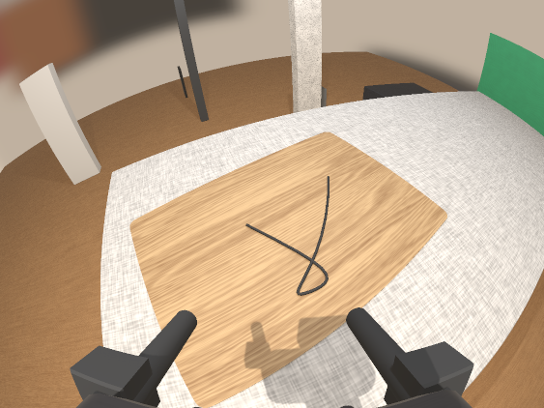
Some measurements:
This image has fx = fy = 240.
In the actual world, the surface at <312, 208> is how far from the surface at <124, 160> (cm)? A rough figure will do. They're about 222 cm apart.
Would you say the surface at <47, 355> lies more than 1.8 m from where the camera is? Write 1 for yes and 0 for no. 0
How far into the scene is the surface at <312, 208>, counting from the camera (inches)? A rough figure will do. It's about 17 in away.
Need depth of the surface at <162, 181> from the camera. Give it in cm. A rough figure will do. It's 51 cm away.
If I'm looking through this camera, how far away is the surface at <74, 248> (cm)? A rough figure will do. 128 cm or so.
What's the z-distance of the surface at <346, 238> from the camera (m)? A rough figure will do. Depth: 0.37 m.
